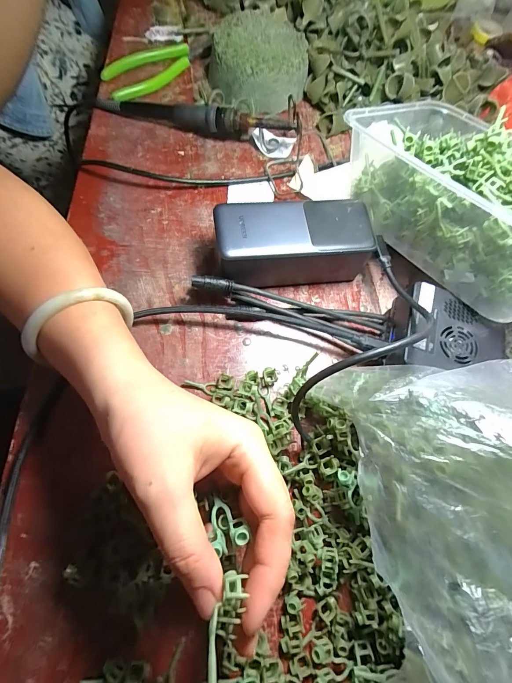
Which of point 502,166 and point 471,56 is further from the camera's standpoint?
point 471,56

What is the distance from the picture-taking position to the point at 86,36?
1.691 ft

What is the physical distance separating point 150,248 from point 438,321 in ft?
0.813

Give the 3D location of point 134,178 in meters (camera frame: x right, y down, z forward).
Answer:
(-0.117, -0.157, 0.320)

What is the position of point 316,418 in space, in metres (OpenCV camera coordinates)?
(0.046, 0.059, 0.254)

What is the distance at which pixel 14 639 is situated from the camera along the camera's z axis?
20.1cm

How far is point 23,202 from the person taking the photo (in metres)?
0.236

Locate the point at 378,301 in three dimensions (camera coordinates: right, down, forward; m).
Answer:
(0.115, -0.037, 0.311)

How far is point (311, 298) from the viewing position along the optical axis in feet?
0.995

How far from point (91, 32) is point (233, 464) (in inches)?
27.31

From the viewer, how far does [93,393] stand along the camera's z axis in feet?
0.577

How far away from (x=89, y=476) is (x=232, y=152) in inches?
12.92

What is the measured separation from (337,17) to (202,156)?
0.239 metres

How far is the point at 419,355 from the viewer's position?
0.789 ft

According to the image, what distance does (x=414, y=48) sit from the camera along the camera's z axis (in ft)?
1.180

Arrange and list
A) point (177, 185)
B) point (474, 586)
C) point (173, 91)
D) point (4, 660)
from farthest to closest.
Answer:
point (173, 91) > point (177, 185) > point (4, 660) > point (474, 586)

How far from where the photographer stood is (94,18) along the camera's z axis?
49.8cm

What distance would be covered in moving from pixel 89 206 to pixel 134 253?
0.066 meters

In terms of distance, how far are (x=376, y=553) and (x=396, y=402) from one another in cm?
8.4

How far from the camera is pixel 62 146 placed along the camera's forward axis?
0.518 metres

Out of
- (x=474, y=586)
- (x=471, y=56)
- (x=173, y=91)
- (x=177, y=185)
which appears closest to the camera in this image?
(x=474, y=586)

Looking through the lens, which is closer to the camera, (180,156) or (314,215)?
(314,215)
